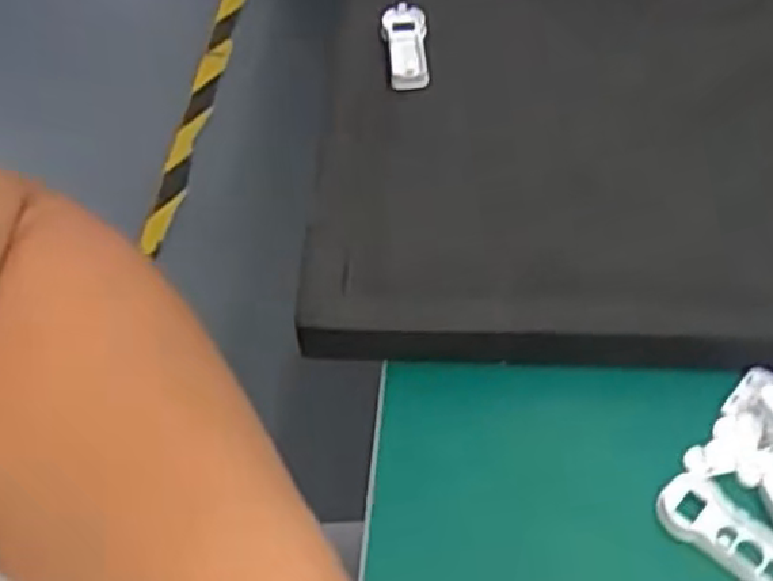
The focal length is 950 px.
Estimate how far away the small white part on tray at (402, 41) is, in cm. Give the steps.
Opposite edges: (402, 1), (408, 92)
Actual size ≈ 4.9 cm
Size in pixels = √((408 − 402)² + (92 − 1)²) = 91 px
Distance = focal length × actual size / size in pixels = 950 × 4.9 / 91 = 51.2 cm
